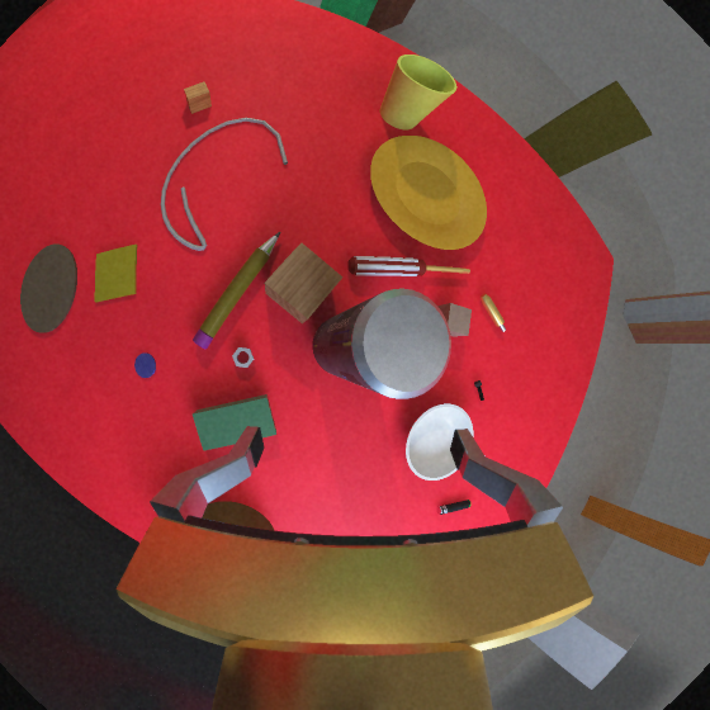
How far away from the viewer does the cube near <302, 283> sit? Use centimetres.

21.0 cm

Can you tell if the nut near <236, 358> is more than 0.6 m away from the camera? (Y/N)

N

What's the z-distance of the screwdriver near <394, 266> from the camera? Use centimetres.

25.6 cm

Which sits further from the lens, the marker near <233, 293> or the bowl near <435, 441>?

the bowl

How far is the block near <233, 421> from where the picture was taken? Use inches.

8.6 in

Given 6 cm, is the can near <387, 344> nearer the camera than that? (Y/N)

N

